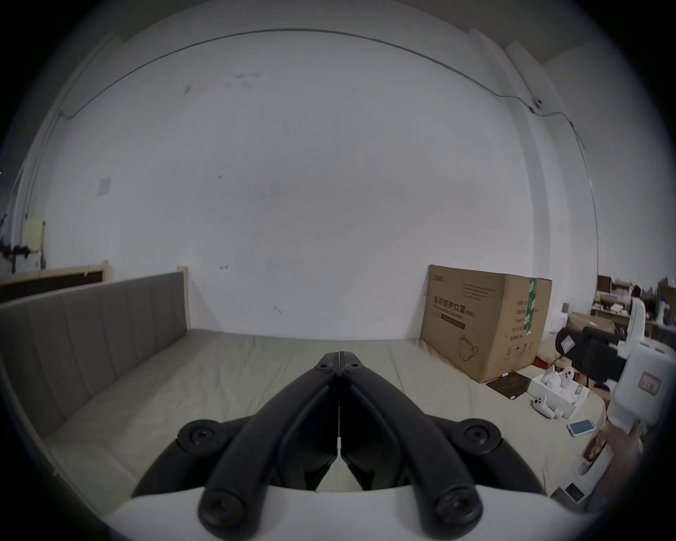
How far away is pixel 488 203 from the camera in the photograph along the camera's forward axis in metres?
1.233

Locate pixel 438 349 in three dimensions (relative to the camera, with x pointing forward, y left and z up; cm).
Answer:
(102.5, -59.0, -45.9)

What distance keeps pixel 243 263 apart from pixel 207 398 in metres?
0.747

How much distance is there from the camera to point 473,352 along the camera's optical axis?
753 millimetres

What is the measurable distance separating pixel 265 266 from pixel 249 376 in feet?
1.991

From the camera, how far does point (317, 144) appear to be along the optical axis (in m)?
1.062

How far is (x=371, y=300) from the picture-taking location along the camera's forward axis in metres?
1.178

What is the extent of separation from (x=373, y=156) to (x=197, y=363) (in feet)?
4.776

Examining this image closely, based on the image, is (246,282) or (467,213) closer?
(246,282)

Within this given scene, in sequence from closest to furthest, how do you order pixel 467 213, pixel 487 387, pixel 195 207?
pixel 487 387
pixel 195 207
pixel 467 213

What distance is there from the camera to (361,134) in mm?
1090

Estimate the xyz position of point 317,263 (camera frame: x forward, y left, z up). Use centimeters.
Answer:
(111.9, 11.9, 4.2)

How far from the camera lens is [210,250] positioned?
3.350ft

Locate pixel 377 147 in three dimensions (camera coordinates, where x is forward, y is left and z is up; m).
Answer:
(1.110, -0.249, 0.792)

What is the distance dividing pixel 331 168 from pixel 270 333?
1043 mm

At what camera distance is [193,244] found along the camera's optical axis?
3.272ft

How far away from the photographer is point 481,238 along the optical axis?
4.095 ft

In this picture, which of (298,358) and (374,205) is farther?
(374,205)

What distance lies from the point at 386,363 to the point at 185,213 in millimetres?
1422

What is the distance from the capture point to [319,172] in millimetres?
1079

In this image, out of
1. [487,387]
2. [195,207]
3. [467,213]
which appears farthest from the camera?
[467,213]

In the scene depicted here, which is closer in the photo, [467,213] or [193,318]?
[193,318]

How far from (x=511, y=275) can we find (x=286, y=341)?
1.162 metres
